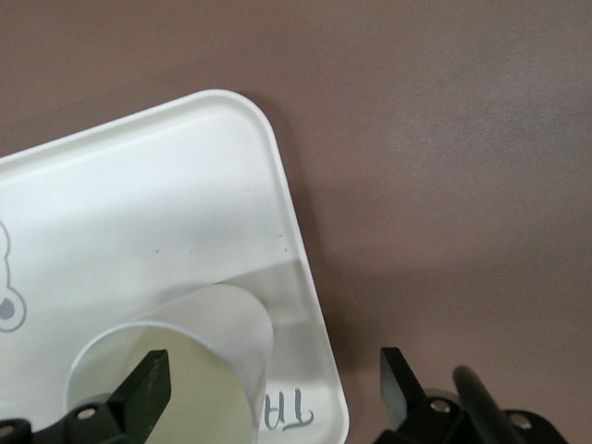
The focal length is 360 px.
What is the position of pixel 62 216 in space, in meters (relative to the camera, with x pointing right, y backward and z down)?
(-0.144, -0.217, -0.004)

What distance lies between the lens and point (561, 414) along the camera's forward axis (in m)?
0.193

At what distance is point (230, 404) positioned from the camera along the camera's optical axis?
0.581 ft

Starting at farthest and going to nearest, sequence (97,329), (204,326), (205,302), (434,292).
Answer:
(97,329), (434,292), (205,302), (204,326)

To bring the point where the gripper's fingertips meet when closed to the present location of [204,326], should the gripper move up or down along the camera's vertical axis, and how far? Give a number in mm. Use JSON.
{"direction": "up", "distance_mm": 19}

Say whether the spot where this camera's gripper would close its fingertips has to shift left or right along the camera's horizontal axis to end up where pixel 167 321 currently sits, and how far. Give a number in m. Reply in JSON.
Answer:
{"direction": "left", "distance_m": 0.041}

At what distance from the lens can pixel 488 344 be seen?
0.194 metres

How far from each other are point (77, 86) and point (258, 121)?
11.3 centimetres

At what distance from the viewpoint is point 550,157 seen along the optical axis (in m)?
0.179

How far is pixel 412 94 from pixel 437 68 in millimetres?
18

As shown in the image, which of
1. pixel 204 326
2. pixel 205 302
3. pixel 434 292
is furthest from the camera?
pixel 434 292

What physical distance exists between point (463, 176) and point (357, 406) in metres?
0.143

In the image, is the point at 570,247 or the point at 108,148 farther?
the point at 108,148

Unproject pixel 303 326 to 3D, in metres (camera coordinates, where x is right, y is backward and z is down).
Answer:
(0.003, -0.202, 0.058)

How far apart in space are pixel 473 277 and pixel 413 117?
9.1 cm

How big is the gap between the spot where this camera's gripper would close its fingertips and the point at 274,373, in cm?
5.2

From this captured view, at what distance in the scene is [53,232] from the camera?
220 millimetres

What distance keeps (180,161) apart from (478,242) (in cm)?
16.7

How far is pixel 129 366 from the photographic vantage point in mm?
167

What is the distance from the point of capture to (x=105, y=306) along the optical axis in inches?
8.68

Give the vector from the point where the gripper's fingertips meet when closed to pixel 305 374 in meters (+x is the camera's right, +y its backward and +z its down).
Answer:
(0.015, -0.041, 0.027)

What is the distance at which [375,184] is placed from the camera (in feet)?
0.628

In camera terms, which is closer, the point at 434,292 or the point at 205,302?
the point at 205,302

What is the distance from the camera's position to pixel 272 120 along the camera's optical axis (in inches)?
7.66

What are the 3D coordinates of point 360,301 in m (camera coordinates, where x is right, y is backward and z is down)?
(0.035, -0.200, 0.043)

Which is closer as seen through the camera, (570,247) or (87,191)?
(570,247)

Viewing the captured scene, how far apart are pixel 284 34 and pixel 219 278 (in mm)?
138
